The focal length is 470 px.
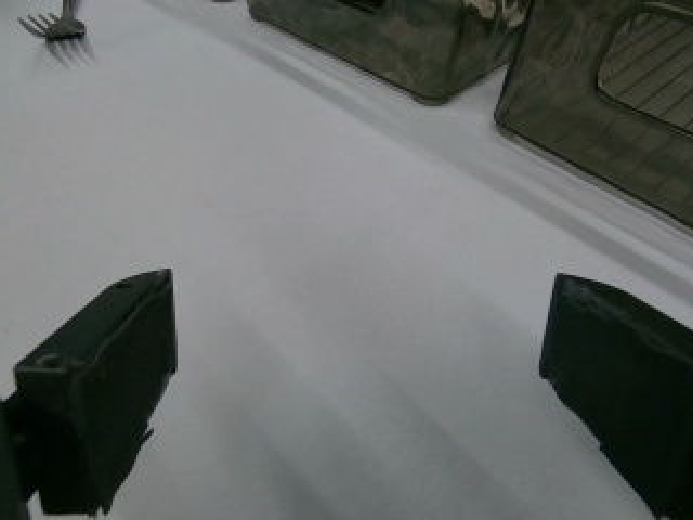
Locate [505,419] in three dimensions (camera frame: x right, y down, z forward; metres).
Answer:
(0.043, 0.043, 0.130)

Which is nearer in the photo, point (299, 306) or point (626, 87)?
point (299, 306)

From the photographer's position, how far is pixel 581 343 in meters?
0.089

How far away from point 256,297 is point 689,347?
4.51 inches

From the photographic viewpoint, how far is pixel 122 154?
0.200 m

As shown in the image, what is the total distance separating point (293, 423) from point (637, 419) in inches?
3.21

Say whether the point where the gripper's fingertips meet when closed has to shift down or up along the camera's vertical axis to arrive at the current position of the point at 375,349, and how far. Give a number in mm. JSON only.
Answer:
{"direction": "down", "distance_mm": 18}

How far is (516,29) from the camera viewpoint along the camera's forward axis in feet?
0.770

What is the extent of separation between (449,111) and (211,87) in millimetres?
119

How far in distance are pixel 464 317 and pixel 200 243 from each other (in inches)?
3.74

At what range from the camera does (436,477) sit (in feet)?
0.393

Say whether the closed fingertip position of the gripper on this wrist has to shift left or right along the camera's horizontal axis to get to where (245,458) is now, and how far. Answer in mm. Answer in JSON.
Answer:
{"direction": "left", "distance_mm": 27}

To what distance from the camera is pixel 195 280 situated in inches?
6.20

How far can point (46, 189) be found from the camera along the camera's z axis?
0.611 feet

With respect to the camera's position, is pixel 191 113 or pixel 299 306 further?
pixel 191 113

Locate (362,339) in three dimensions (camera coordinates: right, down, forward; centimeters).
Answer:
(0.5, 2.4, 14.5)

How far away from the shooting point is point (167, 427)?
0.125 metres

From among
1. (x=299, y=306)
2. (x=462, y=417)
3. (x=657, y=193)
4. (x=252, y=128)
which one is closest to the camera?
(x=462, y=417)

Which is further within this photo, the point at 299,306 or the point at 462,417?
the point at 299,306

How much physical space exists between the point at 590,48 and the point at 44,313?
0.669ft

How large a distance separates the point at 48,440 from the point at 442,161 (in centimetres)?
17.3

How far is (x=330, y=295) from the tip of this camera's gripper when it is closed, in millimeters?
43

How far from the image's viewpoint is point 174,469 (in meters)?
0.119

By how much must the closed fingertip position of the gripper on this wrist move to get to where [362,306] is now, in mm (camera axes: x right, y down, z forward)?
(5, 6, 40)

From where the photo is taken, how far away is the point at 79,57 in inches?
10.08

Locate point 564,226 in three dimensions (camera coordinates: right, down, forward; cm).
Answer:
(7.8, -1.2, 17.6)

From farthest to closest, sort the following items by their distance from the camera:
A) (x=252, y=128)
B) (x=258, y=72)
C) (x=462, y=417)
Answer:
1. (x=258, y=72)
2. (x=252, y=128)
3. (x=462, y=417)
